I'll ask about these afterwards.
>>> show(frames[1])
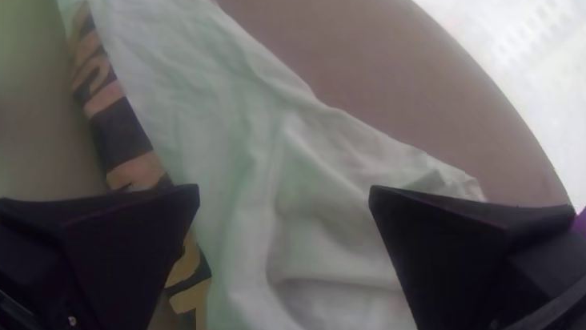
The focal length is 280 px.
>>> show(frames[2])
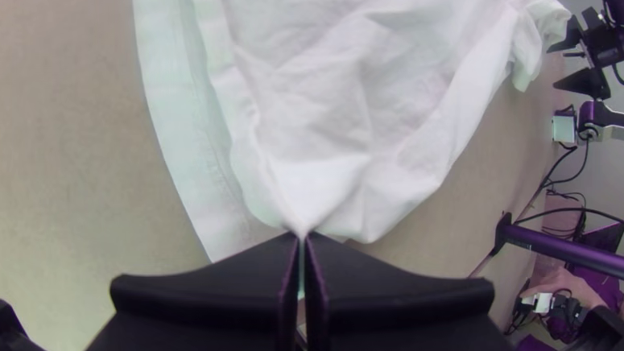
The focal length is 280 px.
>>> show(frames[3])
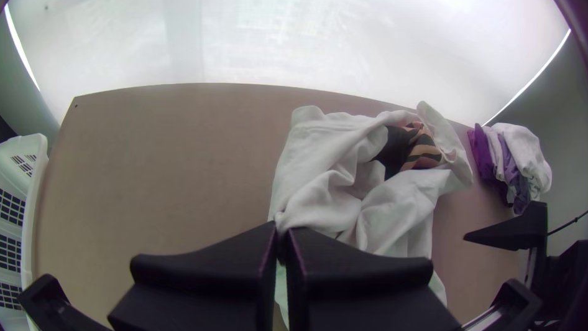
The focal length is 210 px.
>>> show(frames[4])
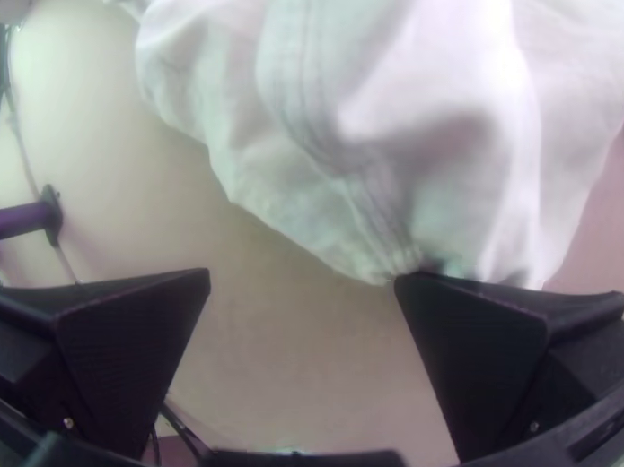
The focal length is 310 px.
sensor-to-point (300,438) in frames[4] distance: 0.192 metres
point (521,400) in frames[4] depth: 0.047 metres
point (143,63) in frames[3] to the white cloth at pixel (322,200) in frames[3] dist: 0.550 metres
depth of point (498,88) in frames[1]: 0.265 metres
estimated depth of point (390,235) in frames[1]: 0.092 metres
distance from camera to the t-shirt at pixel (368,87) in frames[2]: 0.186 metres
